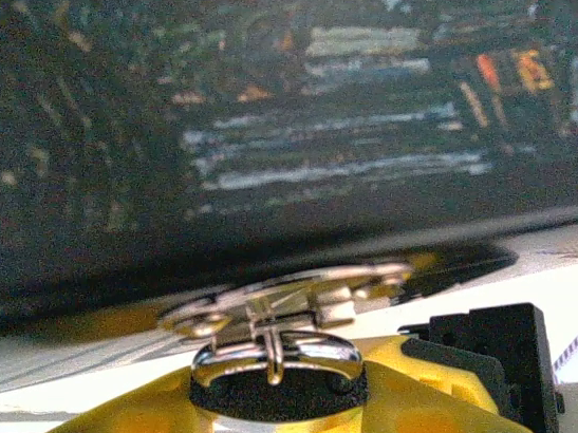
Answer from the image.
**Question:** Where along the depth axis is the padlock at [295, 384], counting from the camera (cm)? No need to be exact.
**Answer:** 7

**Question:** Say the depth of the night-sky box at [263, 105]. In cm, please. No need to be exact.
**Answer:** 5

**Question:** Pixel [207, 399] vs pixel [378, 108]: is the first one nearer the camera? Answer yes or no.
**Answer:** no

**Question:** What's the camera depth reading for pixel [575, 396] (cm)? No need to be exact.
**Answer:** 14

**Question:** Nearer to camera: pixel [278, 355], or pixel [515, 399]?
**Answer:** pixel [278, 355]

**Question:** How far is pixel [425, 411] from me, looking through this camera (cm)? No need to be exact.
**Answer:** 7

